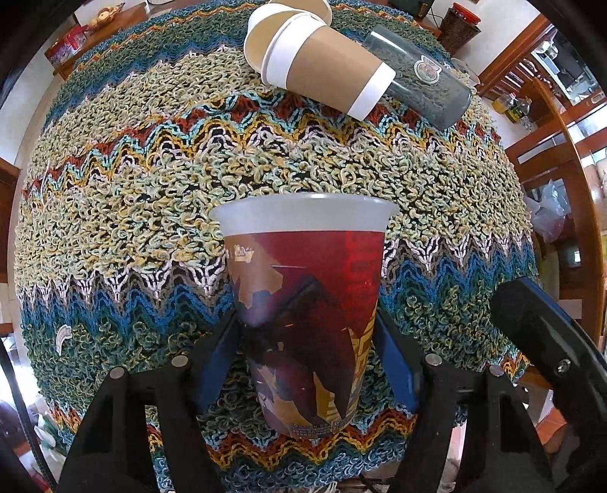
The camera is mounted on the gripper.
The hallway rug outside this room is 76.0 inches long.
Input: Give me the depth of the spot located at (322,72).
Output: 120 mm.
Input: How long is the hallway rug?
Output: 76.0 inches
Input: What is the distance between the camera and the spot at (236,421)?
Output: 134 mm.
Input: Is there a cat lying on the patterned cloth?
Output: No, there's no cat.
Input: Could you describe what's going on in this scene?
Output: A black gripper reaches over a surface covered by a colorful zigzag-patterned textile, with its jaws on either side of a tall cup with red and brown artwork. Near the far edge lie some brown and white paper cups and a clear gray tumbler. Wooden furniture and other household items are visible around the edges.
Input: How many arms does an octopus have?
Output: An octopus has eight arms.
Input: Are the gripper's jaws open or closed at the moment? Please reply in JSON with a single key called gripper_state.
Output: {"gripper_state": "open"}
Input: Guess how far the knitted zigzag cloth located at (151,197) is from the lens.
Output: 140 mm.
